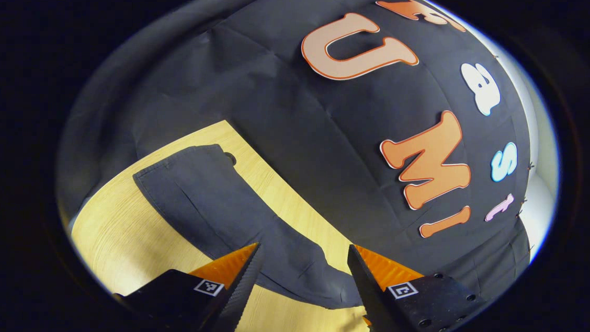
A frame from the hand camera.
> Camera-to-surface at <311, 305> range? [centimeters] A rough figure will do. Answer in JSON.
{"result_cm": 34}
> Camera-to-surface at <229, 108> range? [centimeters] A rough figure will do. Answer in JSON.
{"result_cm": 62}
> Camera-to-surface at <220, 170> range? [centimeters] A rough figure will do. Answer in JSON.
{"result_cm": 47}
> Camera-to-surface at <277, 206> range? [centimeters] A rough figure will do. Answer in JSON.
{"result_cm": 61}
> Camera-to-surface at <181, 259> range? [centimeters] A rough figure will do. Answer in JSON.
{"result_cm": 23}
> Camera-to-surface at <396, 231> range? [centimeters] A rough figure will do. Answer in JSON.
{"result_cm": 70}
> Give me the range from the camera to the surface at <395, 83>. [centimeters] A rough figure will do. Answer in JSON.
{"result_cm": 36}
